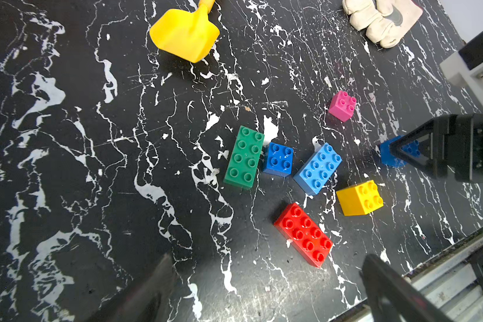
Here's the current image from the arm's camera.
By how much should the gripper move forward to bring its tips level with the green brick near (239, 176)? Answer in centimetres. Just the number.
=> 11.8
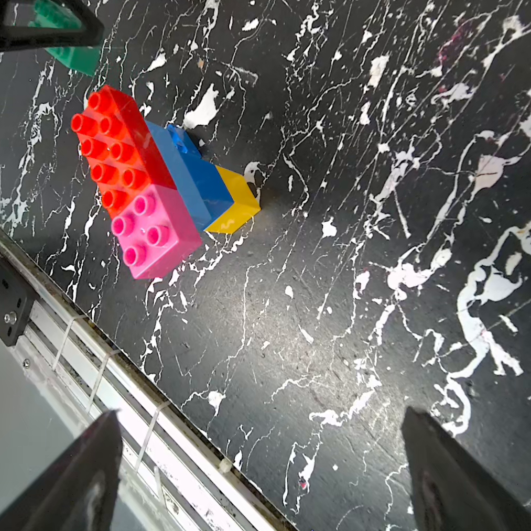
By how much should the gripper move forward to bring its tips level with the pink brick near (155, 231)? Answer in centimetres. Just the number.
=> 8.5
